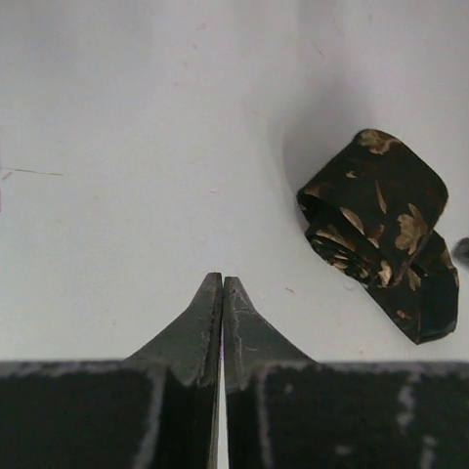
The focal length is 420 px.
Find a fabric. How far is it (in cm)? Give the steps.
Location: (373, 199)
Edges: (357, 281), (445, 187)
Span in pixels = √((445 − 357)² + (281 − 187)²) = 129 px
Real span ≈ 8.2 cm
Distance from the camera = focal length × real span ÷ span in pixels = 420 × 8.2 ÷ 129 = 26.7 cm
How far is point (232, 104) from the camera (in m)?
0.28
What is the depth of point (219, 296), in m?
0.12
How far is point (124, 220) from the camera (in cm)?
25.0
